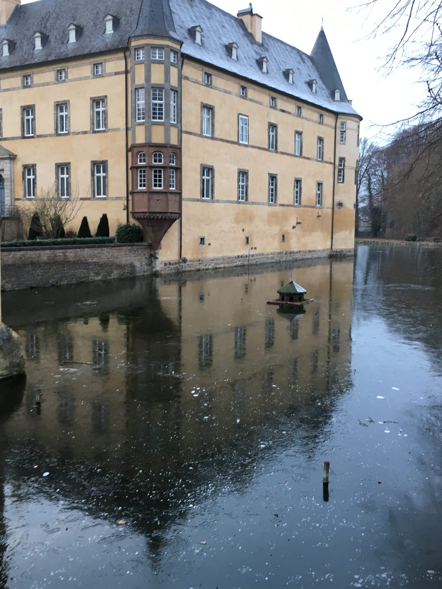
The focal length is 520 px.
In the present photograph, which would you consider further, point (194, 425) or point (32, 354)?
point (32, 354)

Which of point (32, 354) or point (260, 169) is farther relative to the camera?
point (260, 169)

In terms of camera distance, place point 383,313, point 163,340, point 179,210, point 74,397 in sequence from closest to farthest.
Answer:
point 74,397, point 163,340, point 383,313, point 179,210

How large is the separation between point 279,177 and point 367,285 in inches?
587

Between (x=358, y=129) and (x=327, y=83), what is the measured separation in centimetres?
449

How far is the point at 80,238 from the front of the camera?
22.8 metres

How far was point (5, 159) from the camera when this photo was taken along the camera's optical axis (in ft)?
98.8

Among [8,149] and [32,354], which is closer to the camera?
[32,354]

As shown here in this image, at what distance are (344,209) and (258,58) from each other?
47.7 ft

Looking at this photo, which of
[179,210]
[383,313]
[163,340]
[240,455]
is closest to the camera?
[240,455]

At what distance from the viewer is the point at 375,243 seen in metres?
65.3

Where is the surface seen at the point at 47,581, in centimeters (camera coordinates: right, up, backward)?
(-135, -222, -417)

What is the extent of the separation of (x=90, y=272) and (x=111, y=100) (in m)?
9.74

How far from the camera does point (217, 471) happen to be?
5824 millimetres

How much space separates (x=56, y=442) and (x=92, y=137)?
23425 mm

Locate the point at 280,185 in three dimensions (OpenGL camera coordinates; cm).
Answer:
(406, 752, -3544)

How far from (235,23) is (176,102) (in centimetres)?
1266

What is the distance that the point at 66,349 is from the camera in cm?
1114

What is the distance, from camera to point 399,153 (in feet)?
18.2

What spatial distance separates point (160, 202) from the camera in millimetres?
24582

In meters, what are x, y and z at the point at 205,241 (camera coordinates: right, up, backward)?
(-0.86, 2.91, -28.55)

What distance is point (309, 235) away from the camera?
39.4m

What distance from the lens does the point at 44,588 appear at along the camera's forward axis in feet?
13.4
